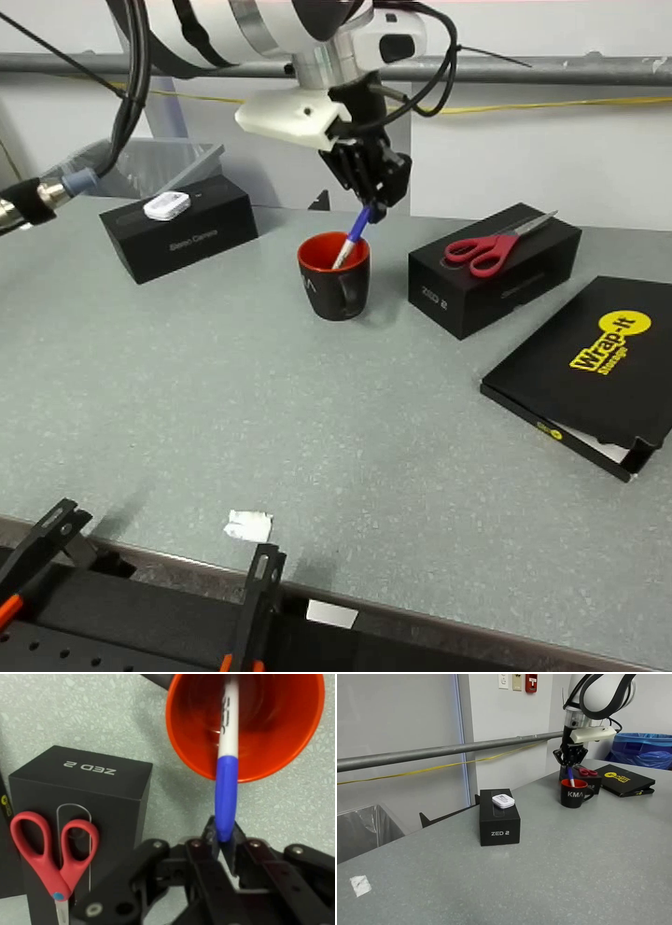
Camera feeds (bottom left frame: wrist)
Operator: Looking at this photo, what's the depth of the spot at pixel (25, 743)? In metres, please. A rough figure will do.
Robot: I'd say 0.26 metres.
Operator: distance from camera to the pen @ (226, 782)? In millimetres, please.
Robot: It's 150 millimetres away.
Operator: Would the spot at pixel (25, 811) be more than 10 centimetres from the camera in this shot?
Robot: Yep.
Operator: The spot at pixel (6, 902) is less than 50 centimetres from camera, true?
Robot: Yep.
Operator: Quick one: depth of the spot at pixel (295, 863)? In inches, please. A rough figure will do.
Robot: Approximately 4 inches.
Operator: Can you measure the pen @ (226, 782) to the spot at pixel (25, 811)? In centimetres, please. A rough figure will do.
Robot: It comes to 16 centimetres.
